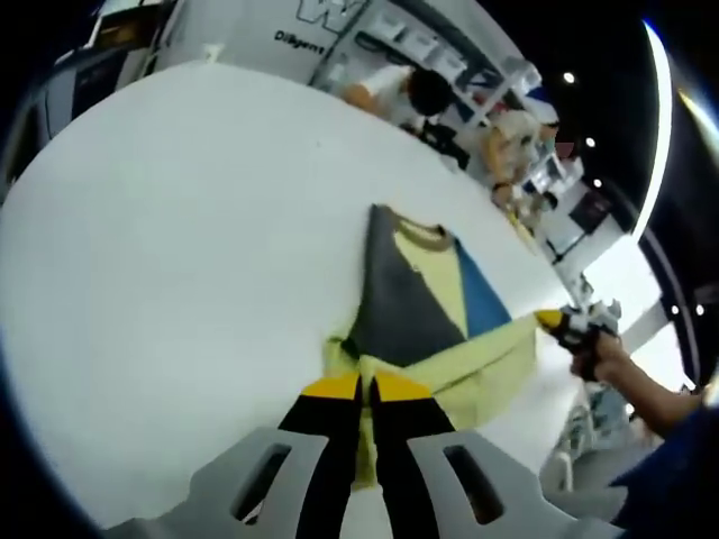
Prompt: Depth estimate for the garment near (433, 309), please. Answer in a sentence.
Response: The depth of the garment near (433, 309) is 25.7 cm.

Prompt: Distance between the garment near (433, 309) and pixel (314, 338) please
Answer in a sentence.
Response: Measured point to point, the garment near (433, 309) and pixel (314, 338) are 14.4 cm apart.

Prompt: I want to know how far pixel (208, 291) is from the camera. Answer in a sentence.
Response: In this image, the depth of pixel (208, 291) is roughly 14.3 cm.

